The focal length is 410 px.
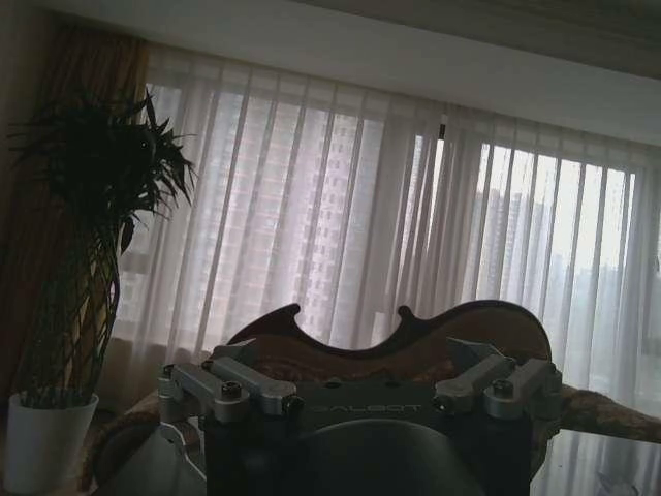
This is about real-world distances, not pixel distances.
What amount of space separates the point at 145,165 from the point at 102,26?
3.985ft

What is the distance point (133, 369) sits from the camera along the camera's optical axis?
249.7 centimetres

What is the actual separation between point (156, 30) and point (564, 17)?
2126 millimetres

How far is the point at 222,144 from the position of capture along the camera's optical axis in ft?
8.59

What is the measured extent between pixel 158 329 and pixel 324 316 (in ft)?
3.41

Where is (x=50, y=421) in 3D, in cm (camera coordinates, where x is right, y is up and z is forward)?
(-113.7, -67.8, 162.0)

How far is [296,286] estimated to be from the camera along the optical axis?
259.4cm

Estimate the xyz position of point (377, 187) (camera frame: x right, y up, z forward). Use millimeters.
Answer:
(296, 430, 2696)

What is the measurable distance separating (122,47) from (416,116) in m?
1.91

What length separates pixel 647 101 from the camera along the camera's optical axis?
2.15 meters

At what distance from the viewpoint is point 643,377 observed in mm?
2791

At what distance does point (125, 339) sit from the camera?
8.225ft

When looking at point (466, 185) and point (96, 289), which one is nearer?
point (96, 289)

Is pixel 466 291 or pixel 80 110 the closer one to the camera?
pixel 80 110

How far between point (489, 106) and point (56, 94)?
2605 mm

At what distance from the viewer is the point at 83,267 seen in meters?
1.78

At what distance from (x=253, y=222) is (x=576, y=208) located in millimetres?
2231

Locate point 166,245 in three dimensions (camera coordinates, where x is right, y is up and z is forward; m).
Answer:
(-1.046, 0.045, 2.560)

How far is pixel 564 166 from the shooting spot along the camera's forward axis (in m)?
2.85

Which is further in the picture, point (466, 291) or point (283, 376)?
point (466, 291)

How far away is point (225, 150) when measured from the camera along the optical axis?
8.584ft
